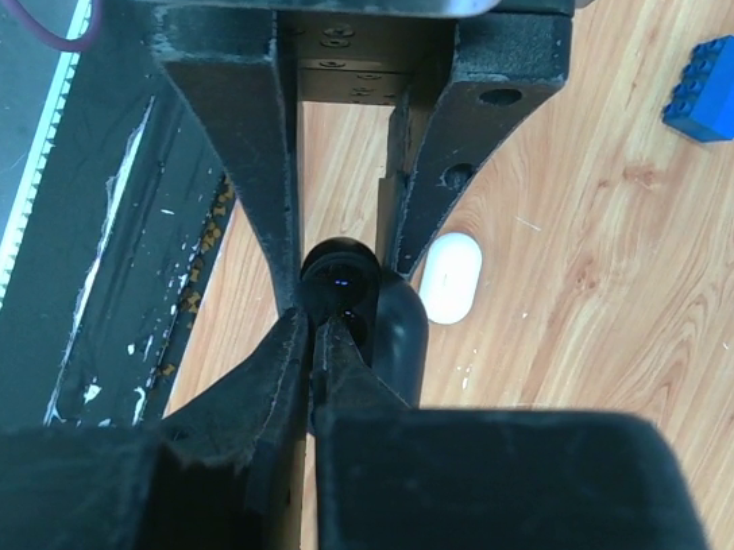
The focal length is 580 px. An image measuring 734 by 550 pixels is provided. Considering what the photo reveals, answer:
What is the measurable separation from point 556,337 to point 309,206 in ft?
0.719

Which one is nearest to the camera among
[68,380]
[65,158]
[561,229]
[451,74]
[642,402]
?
[451,74]

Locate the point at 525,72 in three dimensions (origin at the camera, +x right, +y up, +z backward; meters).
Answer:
(0.028, 0.035, -0.101)

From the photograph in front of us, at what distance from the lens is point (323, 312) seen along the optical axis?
0.163m

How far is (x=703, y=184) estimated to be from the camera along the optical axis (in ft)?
1.511

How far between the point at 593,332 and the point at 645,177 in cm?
12.7

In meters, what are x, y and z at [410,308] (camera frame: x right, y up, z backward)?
(0.011, -0.009, -0.155)

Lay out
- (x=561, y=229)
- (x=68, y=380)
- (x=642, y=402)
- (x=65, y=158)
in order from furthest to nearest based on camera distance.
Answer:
(x=642, y=402) > (x=561, y=229) > (x=68, y=380) > (x=65, y=158)

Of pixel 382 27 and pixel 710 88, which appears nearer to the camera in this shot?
pixel 382 27

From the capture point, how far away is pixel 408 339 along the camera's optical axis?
0.505 feet

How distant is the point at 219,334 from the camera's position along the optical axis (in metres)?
0.426

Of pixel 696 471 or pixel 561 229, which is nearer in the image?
pixel 561 229

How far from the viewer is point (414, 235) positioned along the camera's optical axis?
15.3cm

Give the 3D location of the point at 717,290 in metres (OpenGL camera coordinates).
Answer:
(0.281, -0.012, -0.478)

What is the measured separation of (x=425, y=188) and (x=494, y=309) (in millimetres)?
328

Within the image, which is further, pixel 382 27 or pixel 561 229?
pixel 561 229

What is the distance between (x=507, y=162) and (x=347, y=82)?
0.301 metres

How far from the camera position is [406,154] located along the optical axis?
14.4cm

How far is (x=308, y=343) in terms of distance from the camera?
0.124 metres

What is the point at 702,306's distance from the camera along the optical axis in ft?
1.569

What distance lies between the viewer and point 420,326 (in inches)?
6.15

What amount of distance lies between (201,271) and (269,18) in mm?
340

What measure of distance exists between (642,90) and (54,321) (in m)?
0.467
